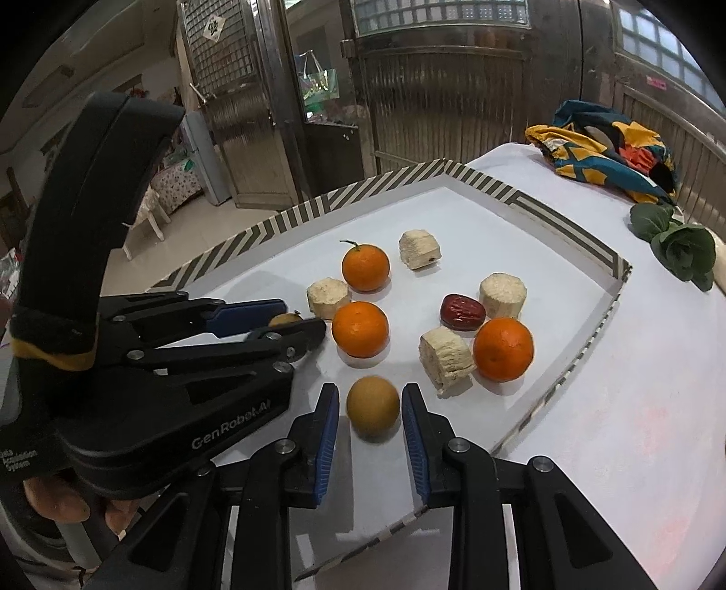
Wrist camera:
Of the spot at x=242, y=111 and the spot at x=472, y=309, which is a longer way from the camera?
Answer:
The spot at x=242, y=111.
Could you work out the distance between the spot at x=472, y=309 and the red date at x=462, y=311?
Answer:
Around 0.6 cm, point to point.
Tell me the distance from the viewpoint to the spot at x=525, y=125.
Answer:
46.7 cm or so.
